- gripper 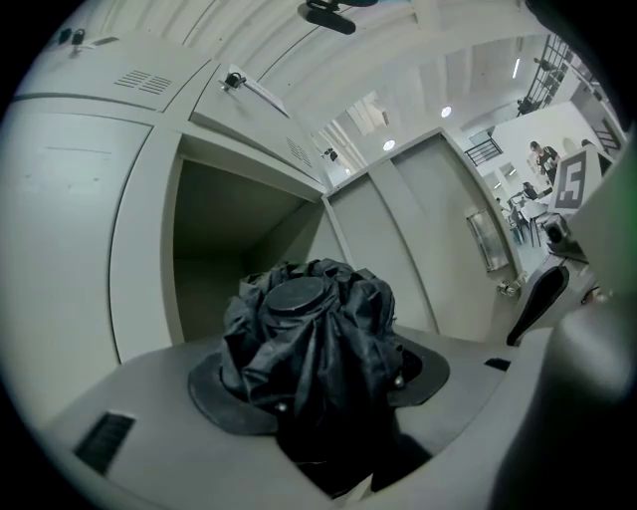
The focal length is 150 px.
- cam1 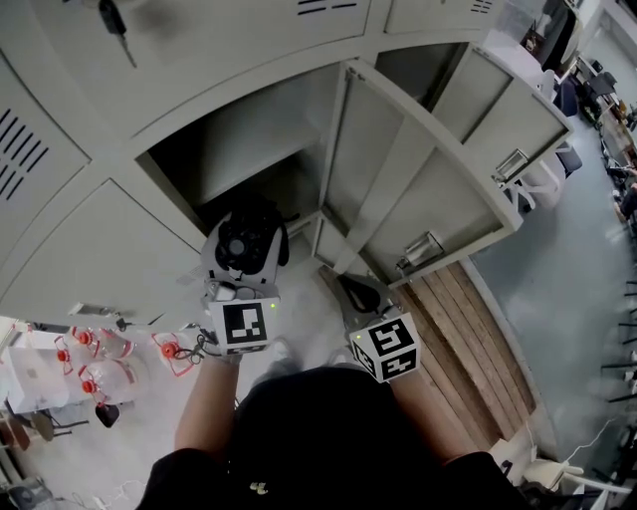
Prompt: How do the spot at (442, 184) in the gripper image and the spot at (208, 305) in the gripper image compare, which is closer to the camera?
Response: The spot at (442, 184) in the gripper image.

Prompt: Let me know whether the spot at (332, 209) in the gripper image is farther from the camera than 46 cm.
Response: No.

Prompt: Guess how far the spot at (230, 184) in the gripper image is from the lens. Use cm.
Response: 19.9 cm.

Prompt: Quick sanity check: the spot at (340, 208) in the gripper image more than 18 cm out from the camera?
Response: Yes.

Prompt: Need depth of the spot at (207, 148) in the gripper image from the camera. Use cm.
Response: 11.8 cm.

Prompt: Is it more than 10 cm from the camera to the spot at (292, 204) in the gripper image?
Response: Yes.

